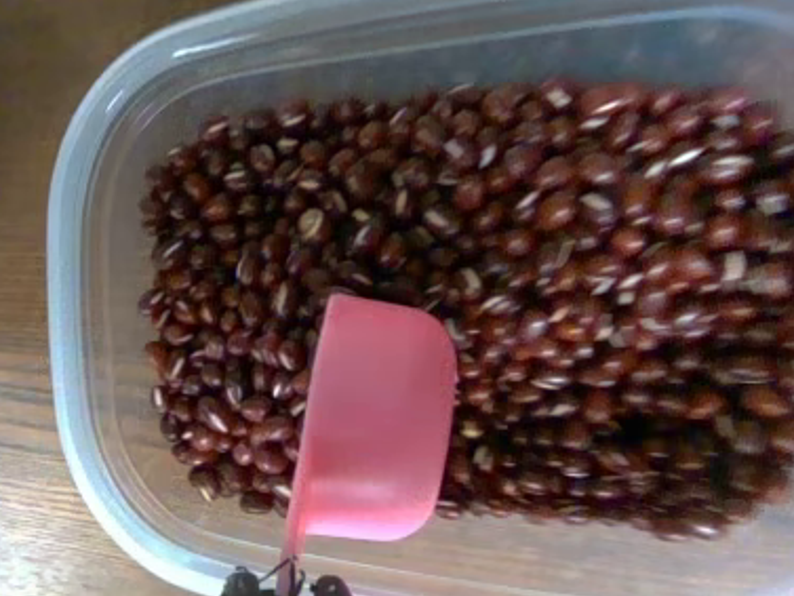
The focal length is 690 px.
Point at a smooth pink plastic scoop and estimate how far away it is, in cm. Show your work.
Pixel: (382, 371)
Edge pixels: (304, 425), (448, 449)
Apparent span = √((448 − 304)² + (449 − 425)²) = 146 px
True span ≈ 2.5 cm
Depth = focal length × true span / apparent span = 690 × 2.5 / 146 = 11.8 cm
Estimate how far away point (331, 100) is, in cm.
14.5
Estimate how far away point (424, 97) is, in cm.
13.9
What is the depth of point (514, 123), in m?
0.13
